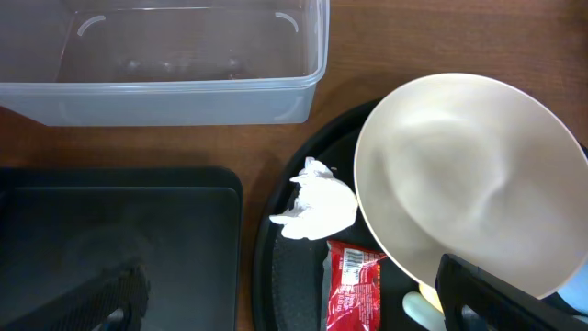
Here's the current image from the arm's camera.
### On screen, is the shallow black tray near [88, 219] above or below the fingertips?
Above.

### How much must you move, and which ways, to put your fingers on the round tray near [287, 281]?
0.007 meters left, 0.143 meters down, 0.128 meters forward.

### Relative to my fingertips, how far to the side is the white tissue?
0.025 meters right.

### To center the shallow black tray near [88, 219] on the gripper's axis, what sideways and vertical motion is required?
0.205 meters left, 0.104 meters down.

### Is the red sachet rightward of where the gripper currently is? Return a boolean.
True

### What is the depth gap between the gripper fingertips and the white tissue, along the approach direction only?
0.144 meters.

